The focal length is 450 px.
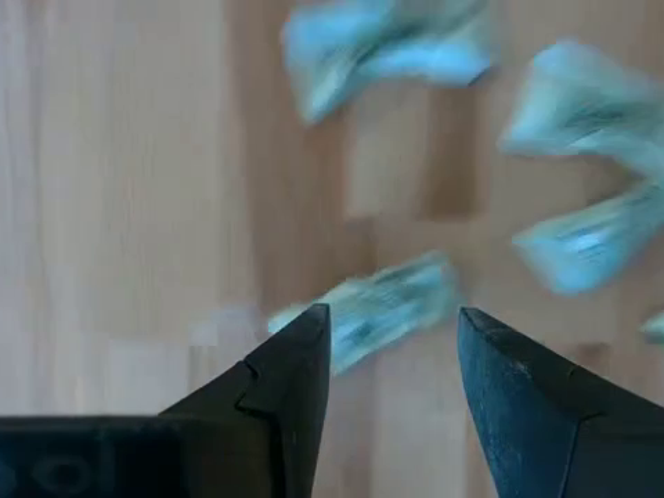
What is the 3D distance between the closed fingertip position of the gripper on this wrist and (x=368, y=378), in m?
0.051

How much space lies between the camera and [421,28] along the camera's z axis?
0.138 m

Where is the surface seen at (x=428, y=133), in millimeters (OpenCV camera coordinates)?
(32, -38, 145)

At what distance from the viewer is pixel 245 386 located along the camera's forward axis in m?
0.068

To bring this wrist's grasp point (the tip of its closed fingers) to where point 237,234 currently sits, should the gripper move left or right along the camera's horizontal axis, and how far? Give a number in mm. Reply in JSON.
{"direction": "left", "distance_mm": 50}

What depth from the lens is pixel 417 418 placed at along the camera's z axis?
15.2 centimetres

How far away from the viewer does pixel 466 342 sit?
107 mm

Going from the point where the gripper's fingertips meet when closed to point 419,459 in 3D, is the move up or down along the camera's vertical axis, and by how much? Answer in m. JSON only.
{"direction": "down", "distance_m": 0.053}

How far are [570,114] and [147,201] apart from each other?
0.143 metres

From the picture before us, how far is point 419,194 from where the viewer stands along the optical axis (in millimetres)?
147

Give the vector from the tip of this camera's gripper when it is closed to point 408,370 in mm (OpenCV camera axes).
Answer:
(9, 21, 43)

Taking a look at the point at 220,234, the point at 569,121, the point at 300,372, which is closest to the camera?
the point at 300,372

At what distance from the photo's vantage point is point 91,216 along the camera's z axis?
0.164 metres

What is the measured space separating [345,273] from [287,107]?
5.9 cm

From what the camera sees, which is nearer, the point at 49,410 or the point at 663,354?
the point at 663,354

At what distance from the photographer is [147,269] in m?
0.163

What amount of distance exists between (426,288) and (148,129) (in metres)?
0.110

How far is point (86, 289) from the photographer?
166 mm

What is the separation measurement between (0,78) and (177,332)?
11.0cm

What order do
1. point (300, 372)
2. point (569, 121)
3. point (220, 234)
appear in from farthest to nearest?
point (220, 234)
point (569, 121)
point (300, 372)

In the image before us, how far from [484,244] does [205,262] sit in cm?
9.6

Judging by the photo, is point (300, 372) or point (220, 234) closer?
point (300, 372)

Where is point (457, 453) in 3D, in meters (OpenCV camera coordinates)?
(0.043, 0.070, 0.150)

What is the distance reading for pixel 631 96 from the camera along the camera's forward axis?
132 mm

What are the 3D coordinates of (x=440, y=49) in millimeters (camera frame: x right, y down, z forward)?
(34, -62, 137)

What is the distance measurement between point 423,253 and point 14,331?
152 millimetres
